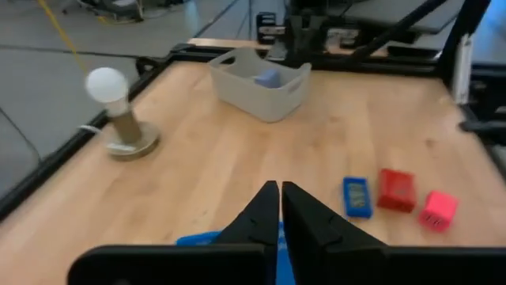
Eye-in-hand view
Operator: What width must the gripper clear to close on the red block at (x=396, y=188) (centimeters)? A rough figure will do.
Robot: About 5 cm.
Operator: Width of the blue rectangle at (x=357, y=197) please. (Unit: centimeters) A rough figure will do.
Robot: About 4 cm.
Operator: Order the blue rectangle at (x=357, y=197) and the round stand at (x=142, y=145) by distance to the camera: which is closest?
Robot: The blue rectangle.
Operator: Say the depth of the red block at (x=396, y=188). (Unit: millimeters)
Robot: About 357 mm.
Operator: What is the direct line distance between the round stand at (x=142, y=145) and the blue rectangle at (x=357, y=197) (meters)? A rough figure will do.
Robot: About 0.37 m.
